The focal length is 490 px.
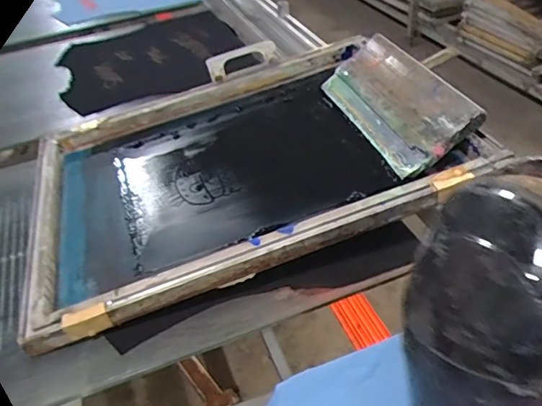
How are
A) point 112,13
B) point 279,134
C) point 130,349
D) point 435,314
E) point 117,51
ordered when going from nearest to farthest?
point 435,314 < point 130,349 < point 279,134 < point 117,51 < point 112,13

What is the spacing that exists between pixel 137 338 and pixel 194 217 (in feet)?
0.52

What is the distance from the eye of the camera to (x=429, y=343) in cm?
22.3

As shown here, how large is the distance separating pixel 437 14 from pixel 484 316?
246.3 cm

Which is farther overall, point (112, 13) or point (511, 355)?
point (112, 13)

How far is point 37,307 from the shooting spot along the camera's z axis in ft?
1.63

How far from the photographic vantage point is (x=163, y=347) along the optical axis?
0.48 m

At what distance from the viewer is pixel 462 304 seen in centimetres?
20.5

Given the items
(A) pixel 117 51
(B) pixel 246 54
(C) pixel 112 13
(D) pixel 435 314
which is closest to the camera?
(D) pixel 435 314

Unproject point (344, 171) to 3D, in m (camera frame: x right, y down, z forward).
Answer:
(0.089, -0.038, 0.599)

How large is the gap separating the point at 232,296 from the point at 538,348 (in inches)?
13.90

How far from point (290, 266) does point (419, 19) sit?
2167 mm

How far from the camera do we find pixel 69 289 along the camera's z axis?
0.53m

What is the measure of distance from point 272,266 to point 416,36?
84.79 inches

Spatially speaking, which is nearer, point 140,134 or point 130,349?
point 130,349

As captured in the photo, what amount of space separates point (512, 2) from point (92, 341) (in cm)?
220.0

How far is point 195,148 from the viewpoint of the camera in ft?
2.25

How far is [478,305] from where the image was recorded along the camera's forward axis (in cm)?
20.1

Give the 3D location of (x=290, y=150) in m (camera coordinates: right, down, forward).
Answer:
(0.025, -0.070, 0.647)

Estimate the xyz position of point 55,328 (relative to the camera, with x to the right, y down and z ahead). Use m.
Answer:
(-0.207, 0.121, 0.472)

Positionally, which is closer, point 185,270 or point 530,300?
point 530,300

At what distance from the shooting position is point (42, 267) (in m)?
0.54

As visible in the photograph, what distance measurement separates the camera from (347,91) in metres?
0.70
